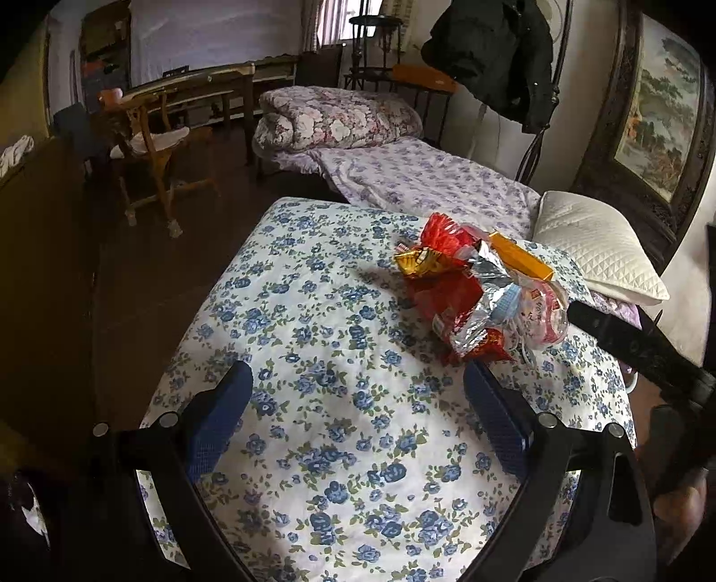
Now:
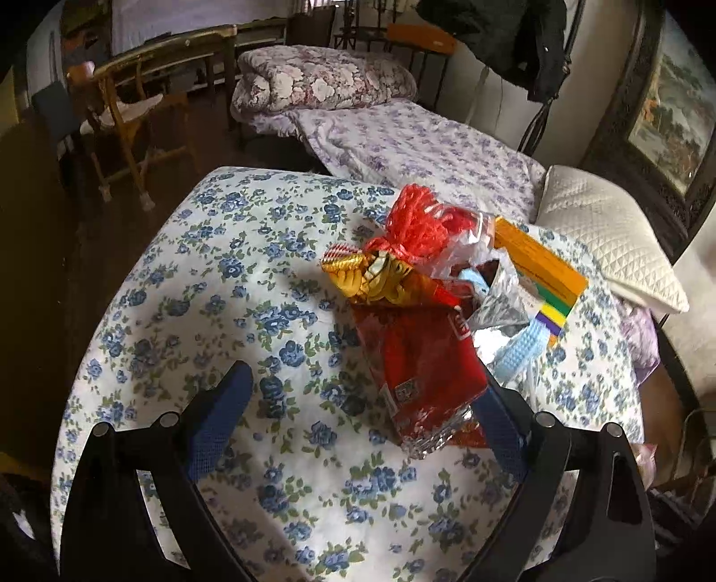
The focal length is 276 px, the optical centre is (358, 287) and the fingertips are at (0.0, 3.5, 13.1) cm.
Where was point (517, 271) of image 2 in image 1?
[506, 267]
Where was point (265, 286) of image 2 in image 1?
[342, 275]
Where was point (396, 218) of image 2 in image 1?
[428, 233]
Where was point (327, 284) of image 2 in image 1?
[384, 274]
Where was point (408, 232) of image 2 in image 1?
[437, 241]
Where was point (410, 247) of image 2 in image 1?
[435, 250]
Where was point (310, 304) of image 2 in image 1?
[374, 286]
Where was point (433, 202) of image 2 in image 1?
[451, 223]
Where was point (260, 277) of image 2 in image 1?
[338, 270]
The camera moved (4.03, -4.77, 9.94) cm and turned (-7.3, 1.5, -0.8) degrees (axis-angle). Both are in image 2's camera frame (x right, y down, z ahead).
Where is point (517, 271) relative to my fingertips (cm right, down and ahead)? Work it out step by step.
In image 1: (506, 267)
Lens distortion: large, but it mostly cancels out here
Without the rotation = (506, 267) rotated by (7.3, -1.5, 0.8) degrees = (500, 234)
Disparity in y = 234 − 271 = -37 px
Pixels from centre = 234 − 287 = -53 px
Depth = (focal length × move down − pixels from centre × move ahead) ÷ disparity = (276 × (-4.77) − (-53) × 9.94) ÷ (-37) = (-1316.52 − (-526.82)) ÷ (-37) = -789.7 ÷ (-37) = 21.3 cm
Right of the camera ≈ 13.9 cm
Down from the camera ≈ -1.4 cm
From the fingertips = (right, down, depth) − fingertips = (13.9, -1.4, 21.3) − (0.0, 3.5, 13.1) = (13.9, -4.9, 8.2) cm
Between the fingers? no
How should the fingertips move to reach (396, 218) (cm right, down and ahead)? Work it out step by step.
In image 1: (428, 233)
Lens distortion: too large to triangulate
Estimated depth ≈ 17.7 cm
Right of the camera = (x − centre x) × depth ÷ focal length = (396 − 358) × 17.7 ÷ 276 = 2.4 cm
Down from the camera = (y − centre y) × depth ÷ focal length = (218 − 287) × 17.7 ÷ 276 = -4.4 cm
From the fingertips = (right, down, depth) − fingertips = (2.4, -4.4, 17.7) − (0.0, 3.5, 13.1) = (2.4, -7.9, 4.6) cm
Between the fingers? no
